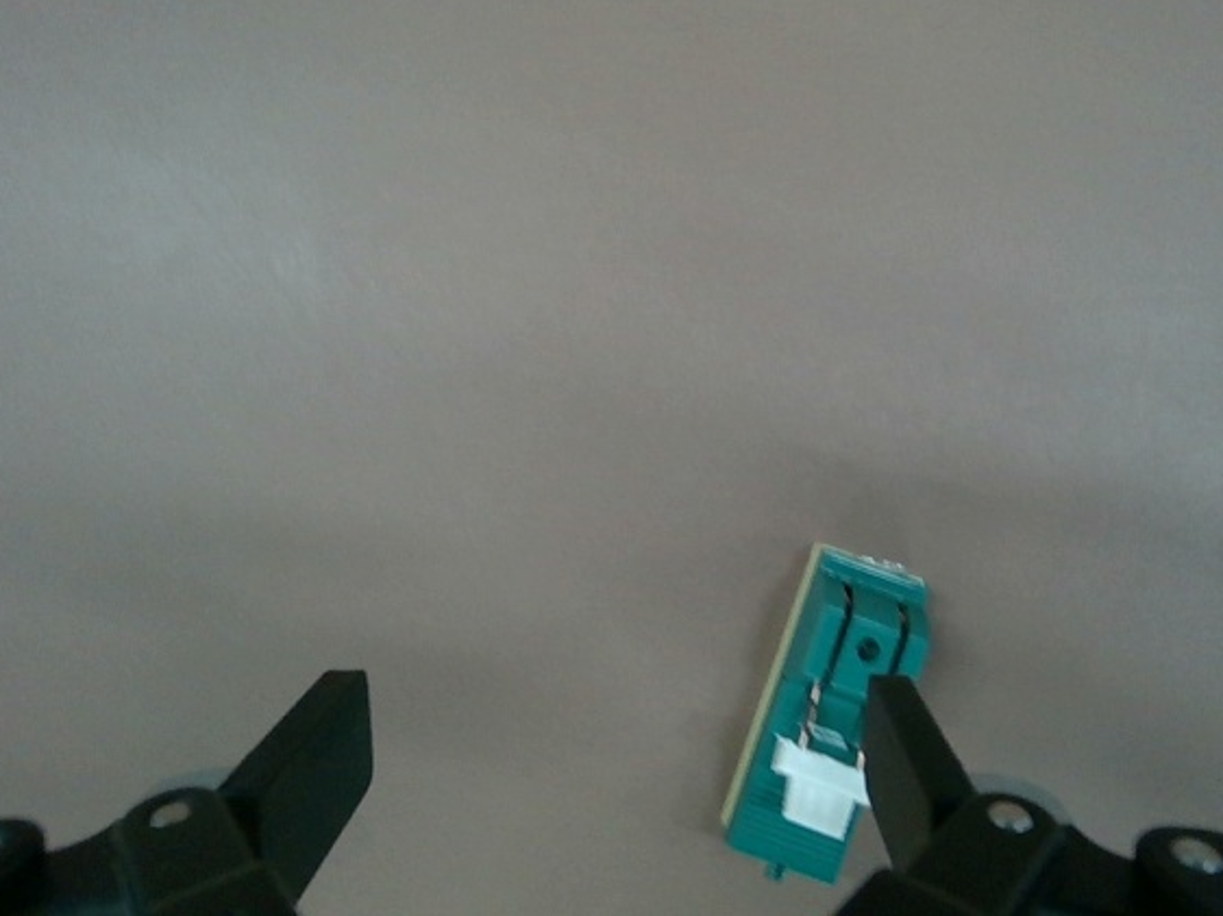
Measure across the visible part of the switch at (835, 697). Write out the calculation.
Actual size ≈ 12.5 cm
Endpoints: (773, 874), (883, 563)
Size in the image = √((883 − 773)² + (874 − 563)²) = 330 px
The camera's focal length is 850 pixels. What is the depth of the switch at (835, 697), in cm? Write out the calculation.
Distance = focal length × actual size / size in the image = 850 × 12.5 / 330 = 32.2 cm
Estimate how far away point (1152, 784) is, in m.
0.343
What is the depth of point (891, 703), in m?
0.136
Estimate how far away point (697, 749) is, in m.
0.343
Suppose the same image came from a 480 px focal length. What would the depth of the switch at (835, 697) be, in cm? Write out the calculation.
Distance = focal length × actual size / size in the image = 480 × 12.5 / 330 = 18.2 cm
